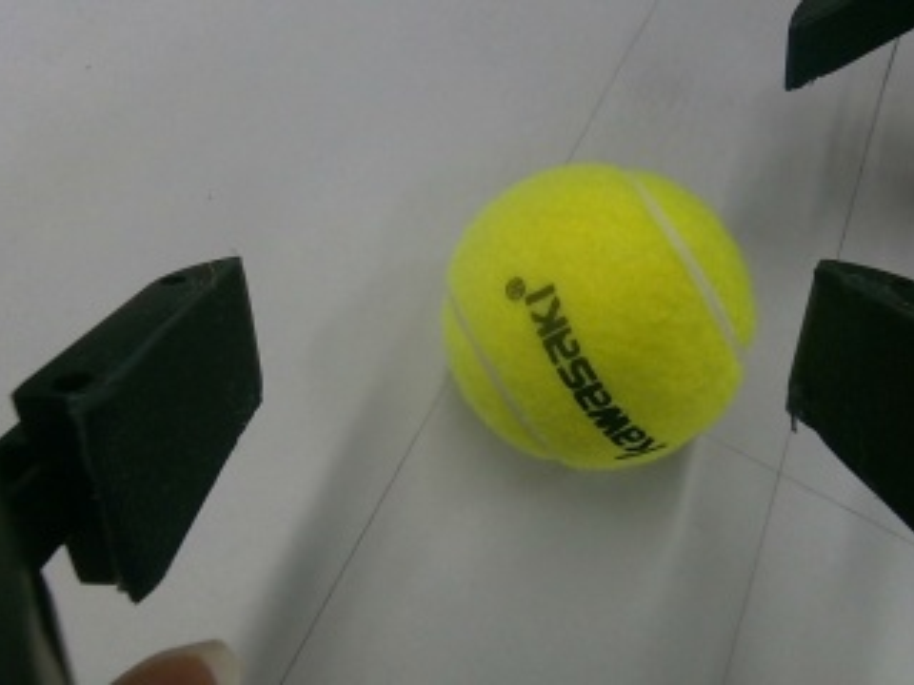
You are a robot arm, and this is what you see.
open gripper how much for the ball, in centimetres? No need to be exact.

approx. 6 centimetres

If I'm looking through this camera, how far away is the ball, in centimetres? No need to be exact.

approx. 11 centimetres

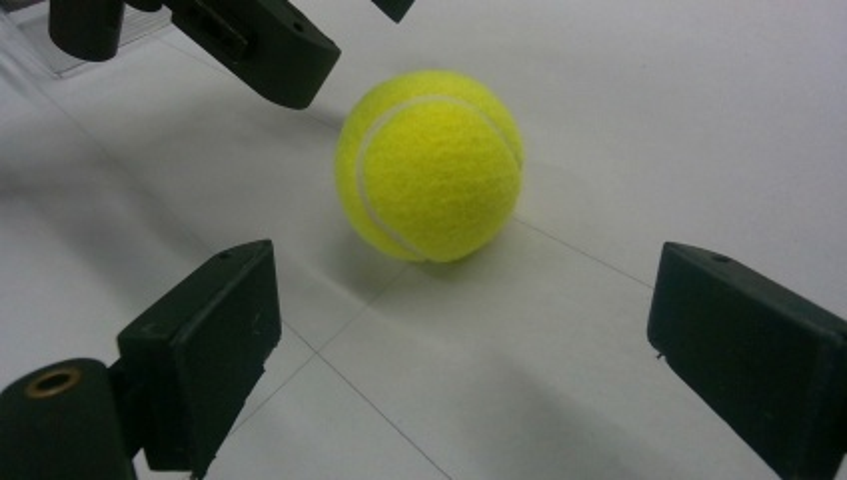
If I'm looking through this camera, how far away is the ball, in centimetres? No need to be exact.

approx. 12 centimetres

